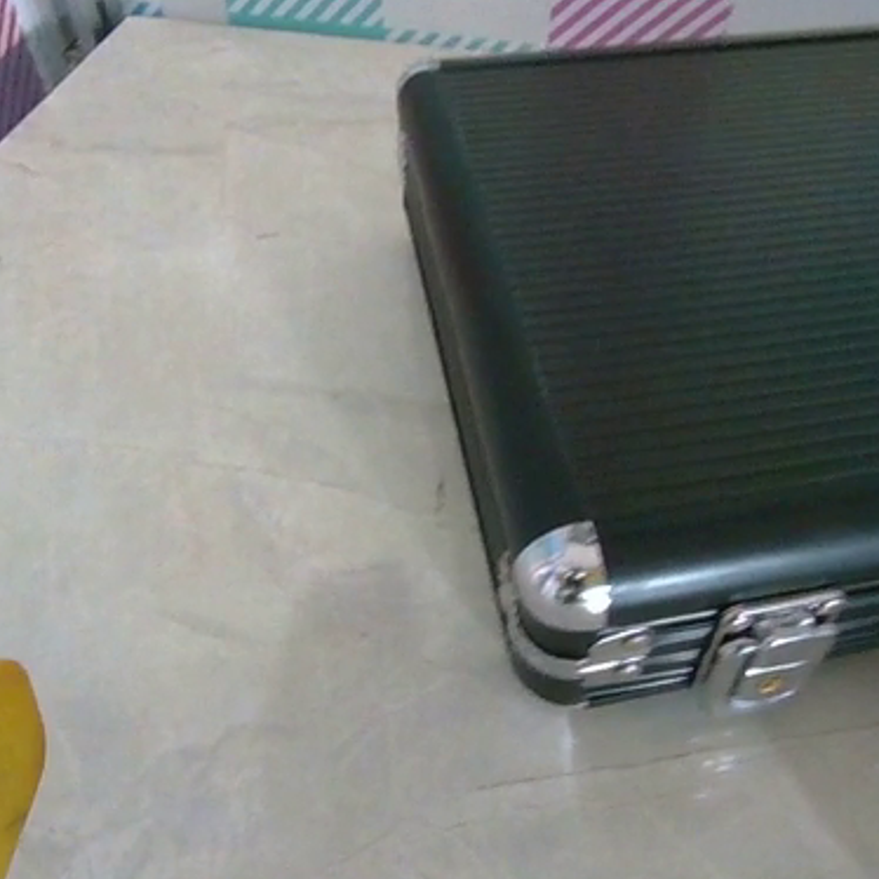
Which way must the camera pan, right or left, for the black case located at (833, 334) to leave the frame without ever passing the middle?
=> left
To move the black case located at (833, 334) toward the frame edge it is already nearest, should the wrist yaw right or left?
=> left
